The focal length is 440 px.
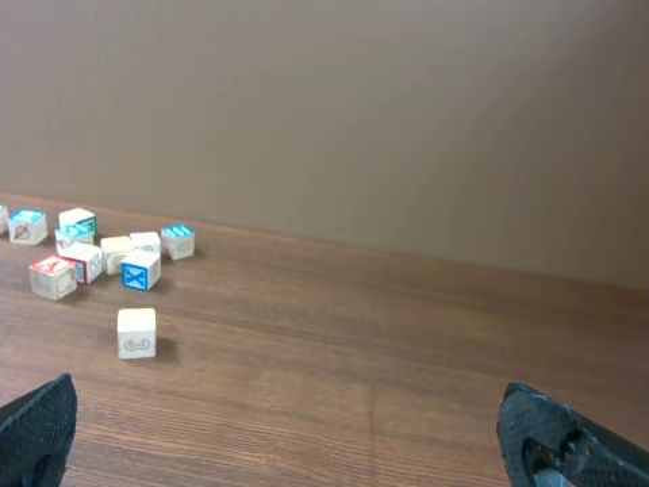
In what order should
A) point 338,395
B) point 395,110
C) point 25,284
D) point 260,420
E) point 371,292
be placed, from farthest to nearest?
point 395,110
point 371,292
point 25,284
point 338,395
point 260,420

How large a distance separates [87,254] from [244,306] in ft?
0.559

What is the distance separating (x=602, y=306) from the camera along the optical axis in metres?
0.613

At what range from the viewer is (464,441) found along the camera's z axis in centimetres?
34.8

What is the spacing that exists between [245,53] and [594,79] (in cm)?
43.0

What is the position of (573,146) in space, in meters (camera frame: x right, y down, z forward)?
(0.324, -0.126, 0.597)

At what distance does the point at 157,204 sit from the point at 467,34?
0.465 meters

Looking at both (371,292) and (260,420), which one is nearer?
(260,420)

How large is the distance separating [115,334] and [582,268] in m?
0.637

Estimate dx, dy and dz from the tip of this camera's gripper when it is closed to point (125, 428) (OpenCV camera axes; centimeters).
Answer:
(-13.1, 9.4, 20.0)

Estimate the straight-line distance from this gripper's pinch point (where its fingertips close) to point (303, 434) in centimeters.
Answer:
25.0

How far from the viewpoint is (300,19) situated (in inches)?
20.67

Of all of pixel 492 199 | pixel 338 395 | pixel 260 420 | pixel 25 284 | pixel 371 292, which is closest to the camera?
pixel 260 420

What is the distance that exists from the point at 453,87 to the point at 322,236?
10.30 inches

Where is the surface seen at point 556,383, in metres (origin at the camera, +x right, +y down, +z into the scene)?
(0.222, 0.135, 0.439)

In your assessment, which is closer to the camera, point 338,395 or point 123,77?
point 338,395

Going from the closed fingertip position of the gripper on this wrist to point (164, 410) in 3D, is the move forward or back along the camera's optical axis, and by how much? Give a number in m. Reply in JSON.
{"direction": "forward", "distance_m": 0.221}

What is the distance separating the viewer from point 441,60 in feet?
1.800

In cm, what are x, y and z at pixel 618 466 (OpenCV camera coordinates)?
(4.2, 3.2, 6.6)

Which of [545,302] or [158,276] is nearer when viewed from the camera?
[158,276]

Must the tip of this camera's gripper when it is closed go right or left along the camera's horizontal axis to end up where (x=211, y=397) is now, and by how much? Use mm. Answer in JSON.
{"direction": "left", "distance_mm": 80}

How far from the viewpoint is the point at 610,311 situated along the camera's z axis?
605 mm

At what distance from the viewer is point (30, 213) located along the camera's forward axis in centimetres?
49.1

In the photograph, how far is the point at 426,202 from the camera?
626 millimetres

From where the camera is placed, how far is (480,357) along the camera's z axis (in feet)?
1.491

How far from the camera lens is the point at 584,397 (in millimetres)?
428

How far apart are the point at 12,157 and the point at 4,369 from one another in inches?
15.82
